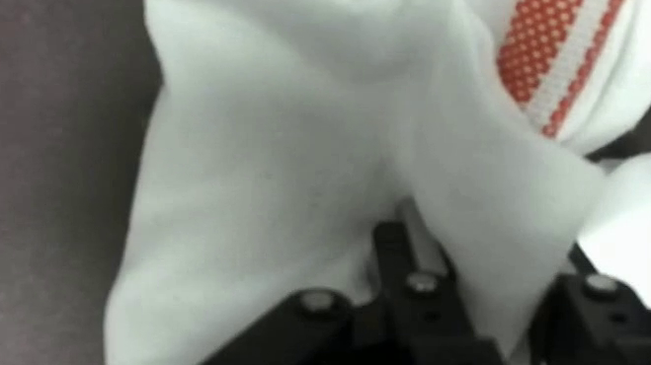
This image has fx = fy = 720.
The distance separating the surface at (x=358, y=239) and the surface at (x=132, y=154) is roughly 0.057 m.
The distance between the lens and the towel seen at (x=272, y=152) is 0.151 m.
The surface at (x=486, y=44) is at a depth of 0.137 m.
In camera coordinates, the surface at (x=524, y=86) has a depth of 0.146 m.
From where the picture was taken, the surface at (x=649, y=210) is about 0.166 m away.
The surface at (x=384, y=169) and the towel seen at (x=272, y=152) are 0.024 m apart.
The surface at (x=132, y=154) and the surface at (x=553, y=197) differ in depth, and the closer of them is the surface at (x=553, y=197).
In camera coordinates, the surface at (x=384, y=169) has a depth of 0.149 m.
